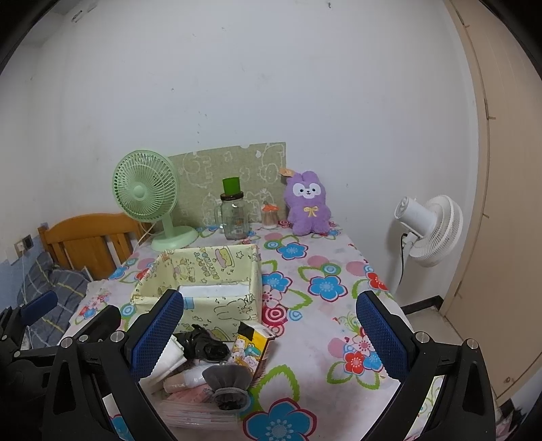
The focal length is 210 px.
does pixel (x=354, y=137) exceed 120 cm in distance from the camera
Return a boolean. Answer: false
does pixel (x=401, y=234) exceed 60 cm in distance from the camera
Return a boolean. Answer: true
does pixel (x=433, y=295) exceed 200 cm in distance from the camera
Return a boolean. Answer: false
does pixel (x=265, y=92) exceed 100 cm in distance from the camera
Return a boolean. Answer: false
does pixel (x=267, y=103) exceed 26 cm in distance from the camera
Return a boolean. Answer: true
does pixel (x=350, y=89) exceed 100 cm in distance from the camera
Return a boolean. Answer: false
